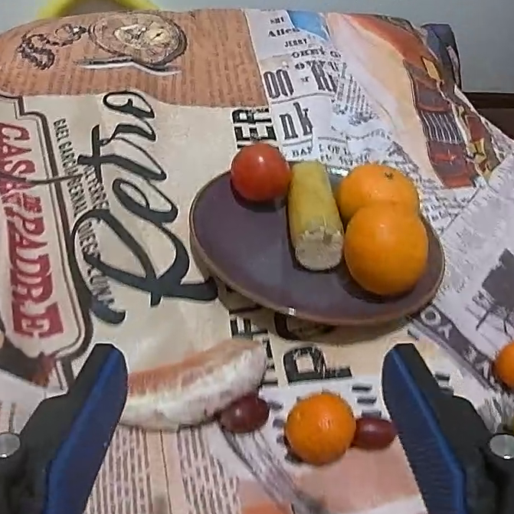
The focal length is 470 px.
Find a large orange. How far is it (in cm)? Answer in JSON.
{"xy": [385, 246], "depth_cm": 29.3}
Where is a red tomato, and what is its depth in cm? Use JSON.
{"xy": [257, 170], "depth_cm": 36.9}
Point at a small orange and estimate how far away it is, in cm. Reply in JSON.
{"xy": [322, 426], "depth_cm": 22.2}
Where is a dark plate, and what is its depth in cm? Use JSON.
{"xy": [240, 239], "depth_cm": 35.1}
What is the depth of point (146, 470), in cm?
22.2
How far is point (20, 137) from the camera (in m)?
0.420
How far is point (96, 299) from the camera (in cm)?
30.0
